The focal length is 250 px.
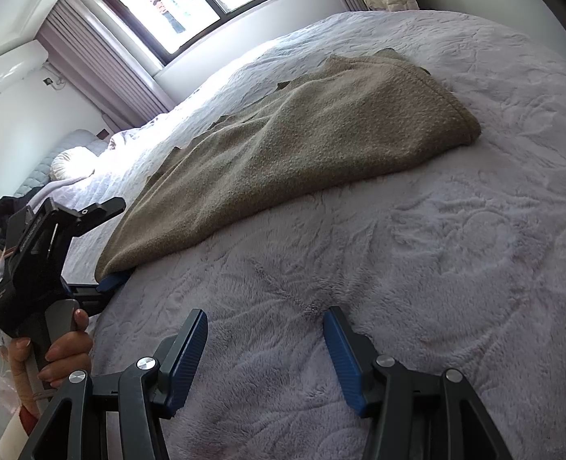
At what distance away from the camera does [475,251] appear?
3.43 inches

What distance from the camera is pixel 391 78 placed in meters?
0.166

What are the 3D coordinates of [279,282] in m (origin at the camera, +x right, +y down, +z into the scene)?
(-0.002, 0.028, 0.132)

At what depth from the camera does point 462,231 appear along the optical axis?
96 mm

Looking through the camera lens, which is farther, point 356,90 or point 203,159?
point 203,159

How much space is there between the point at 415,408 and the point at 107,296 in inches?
11.27

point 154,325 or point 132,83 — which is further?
point 132,83

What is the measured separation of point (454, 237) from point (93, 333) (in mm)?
321

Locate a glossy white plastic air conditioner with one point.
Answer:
(2,75)

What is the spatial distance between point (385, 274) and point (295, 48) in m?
0.843

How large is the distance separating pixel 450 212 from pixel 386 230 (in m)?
0.036

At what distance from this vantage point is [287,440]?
0.073 metres

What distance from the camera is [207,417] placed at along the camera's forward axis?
0.091 metres

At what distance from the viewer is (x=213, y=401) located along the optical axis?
0.313 ft

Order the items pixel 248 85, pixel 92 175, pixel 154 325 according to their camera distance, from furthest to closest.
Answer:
1. pixel 92 175
2. pixel 248 85
3. pixel 154 325

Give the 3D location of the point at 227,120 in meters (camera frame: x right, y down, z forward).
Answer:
(-0.086, -0.181, 0.374)

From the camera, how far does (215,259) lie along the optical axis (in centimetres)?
17.3

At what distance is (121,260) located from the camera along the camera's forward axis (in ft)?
0.741
